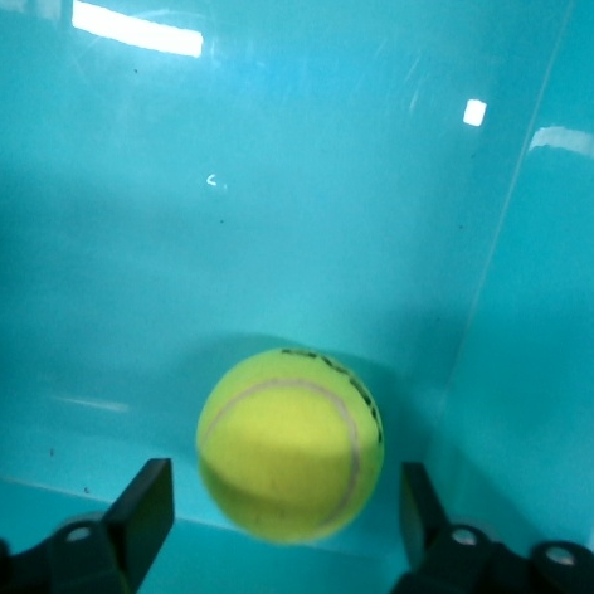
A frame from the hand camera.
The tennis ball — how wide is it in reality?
Probably around 6.1 centimetres.
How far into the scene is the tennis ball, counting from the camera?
It's 14.9 centimetres away.
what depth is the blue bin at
18.4 centimetres, roughly.
